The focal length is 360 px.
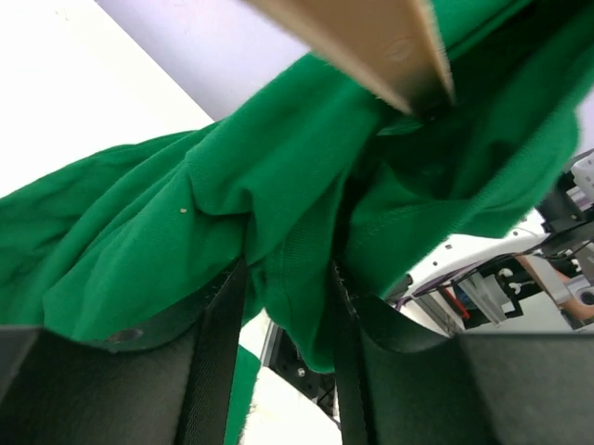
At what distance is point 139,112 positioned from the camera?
47.7 cm

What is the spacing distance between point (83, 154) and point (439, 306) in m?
0.887

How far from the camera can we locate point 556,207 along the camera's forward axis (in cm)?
43.9

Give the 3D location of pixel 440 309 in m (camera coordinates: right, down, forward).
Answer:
(0.365, 0.223, 0.956)

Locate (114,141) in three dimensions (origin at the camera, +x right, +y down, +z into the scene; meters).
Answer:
(-0.217, -0.097, 0.414)

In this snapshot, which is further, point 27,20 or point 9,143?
point 27,20

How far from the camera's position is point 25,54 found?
0.386 m

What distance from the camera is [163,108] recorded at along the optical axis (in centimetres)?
52.6

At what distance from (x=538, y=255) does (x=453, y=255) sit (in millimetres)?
146

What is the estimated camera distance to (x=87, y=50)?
1.530 ft

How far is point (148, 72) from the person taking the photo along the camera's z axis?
546 millimetres

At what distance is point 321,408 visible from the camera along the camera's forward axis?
423mm

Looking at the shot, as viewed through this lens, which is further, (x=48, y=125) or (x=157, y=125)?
(x=157, y=125)

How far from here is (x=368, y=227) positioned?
0.427 feet

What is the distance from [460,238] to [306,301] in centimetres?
33.1

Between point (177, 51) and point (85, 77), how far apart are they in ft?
0.704

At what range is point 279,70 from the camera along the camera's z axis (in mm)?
609

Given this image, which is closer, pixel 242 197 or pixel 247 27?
pixel 242 197

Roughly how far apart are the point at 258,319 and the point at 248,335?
3.0 centimetres

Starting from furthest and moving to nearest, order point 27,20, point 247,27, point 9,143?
point 247,27 > point 27,20 > point 9,143

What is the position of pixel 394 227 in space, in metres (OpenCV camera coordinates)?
(0.032, 0.001, 0.125)

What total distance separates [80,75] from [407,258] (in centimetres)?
47.4

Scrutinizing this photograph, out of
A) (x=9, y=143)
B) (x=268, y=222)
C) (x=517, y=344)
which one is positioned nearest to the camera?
(x=517, y=344)
